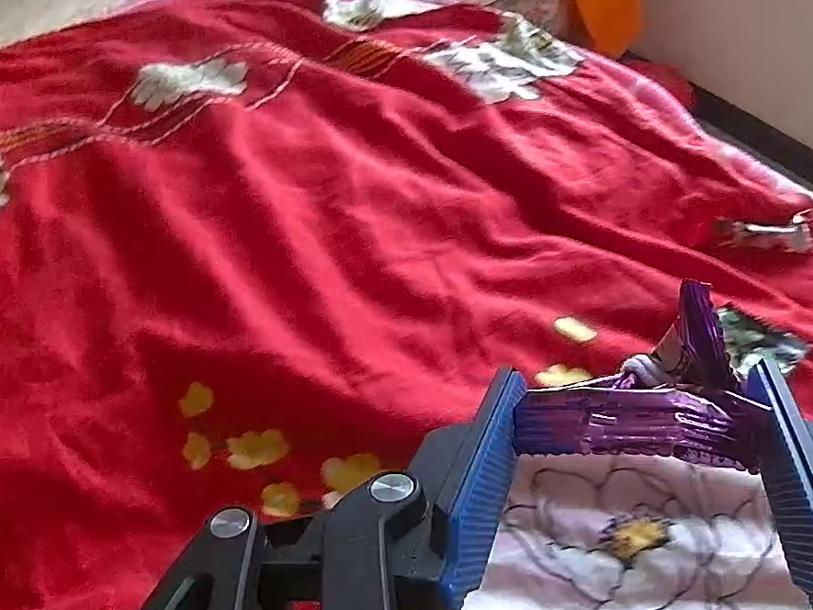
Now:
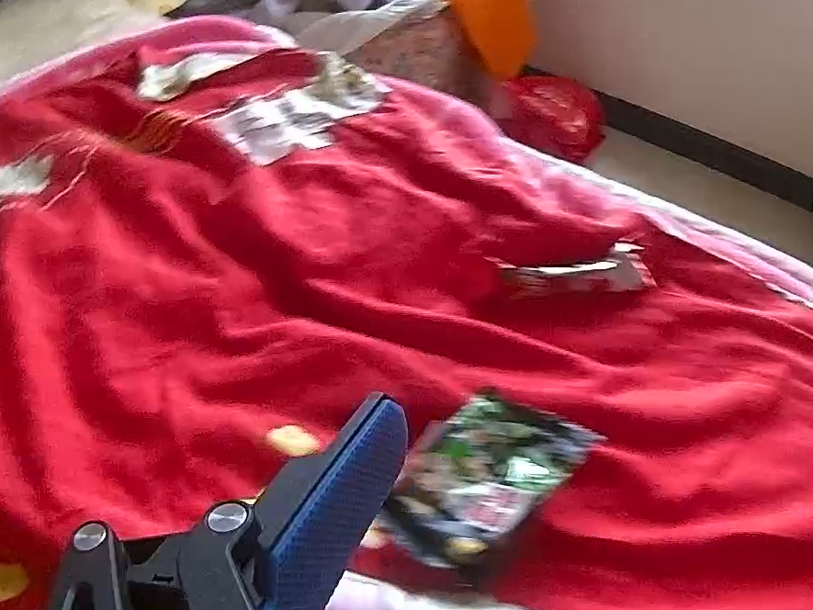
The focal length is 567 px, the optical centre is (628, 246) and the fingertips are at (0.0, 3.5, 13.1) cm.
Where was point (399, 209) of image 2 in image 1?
[628, 162]
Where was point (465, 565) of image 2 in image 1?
[732, 426]
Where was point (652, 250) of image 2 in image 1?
out of view
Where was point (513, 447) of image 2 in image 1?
[748, 348]
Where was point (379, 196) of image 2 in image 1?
[610, 148]
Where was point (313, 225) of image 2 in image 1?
[558, 162]
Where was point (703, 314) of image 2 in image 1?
out of view
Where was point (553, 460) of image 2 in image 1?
[778, 359]
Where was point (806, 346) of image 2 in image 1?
out of view
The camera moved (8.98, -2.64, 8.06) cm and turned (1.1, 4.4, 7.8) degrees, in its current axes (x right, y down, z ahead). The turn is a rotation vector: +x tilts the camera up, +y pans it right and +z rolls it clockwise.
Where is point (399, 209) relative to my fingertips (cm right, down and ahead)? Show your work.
Match in image 1: (628, 162)
Lens distortion: too large to triangulate
Depth by eye ≈ 29.3 cm
Right of the camera ≈ -12.6 cm
Down from the camera ≈ -2.0 cm
Offset = (right, down, depth) − fingertips = (-12.6, -2.0, 29.3) − (0.0, 3.5, 13.1) = (-12.6, -5.5, 16.2) cm
Would the fingertips close on that exact spot? no
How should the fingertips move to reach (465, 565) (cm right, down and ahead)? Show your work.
Match in image 1: (732, 426)
Lens distortion: too large to triangulate
Depth by eye ≈ 15.7 cm
Right of the camera ≈ -5.3 cm
Down from the camera ≈ 10.3 cm
Offset = (right, down, depth) − fingertips = (-5.3, 10.3, 15.7) − (0.0, 3.5, 13.1) = (-5.3, 6.8, 2.6) cm
Would the fingertips close on that exact spot? no
